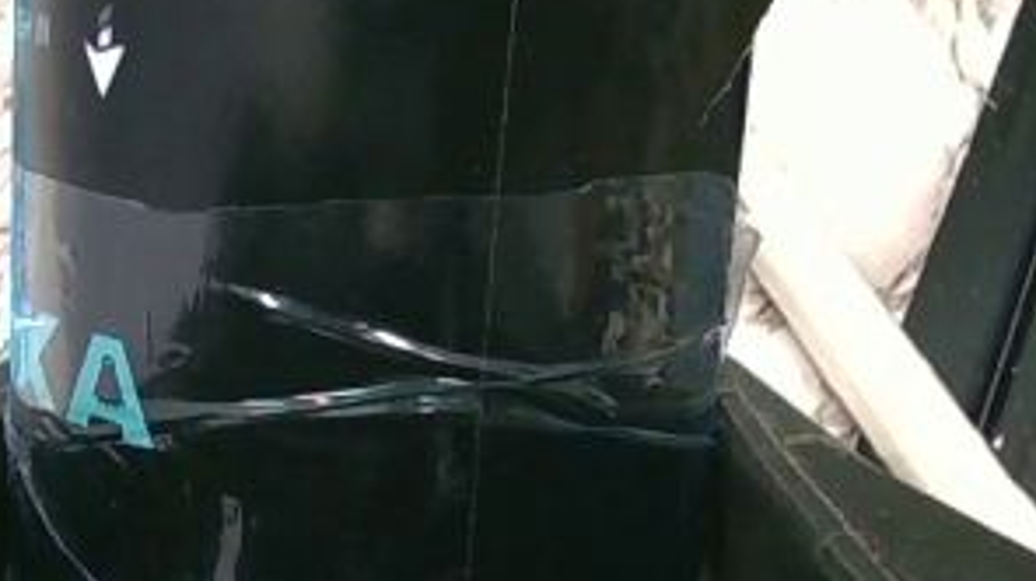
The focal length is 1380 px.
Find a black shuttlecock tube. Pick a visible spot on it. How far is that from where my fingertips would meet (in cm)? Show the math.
Where the fingertips would meet: pixel (374, 389), depth ≈ 14.9 cm
Black shuttlecock tube: pixel (372, 225), depth ≈ 9.5 cm
Forward = object depth − fingertip depth = 9.5 − 14.9 = -5.4 cm
Right of the fingertips ≈ 0.2 cm
Down from the fingertips ≈ -1.8 cm
Distance = √(forward² + right² + down²) = √((-5.4)² + 0.2² + (-1.8)²) = 5.7 cm
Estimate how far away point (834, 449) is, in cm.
11.6
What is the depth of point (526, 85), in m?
0.095
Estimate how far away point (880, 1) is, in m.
0.488
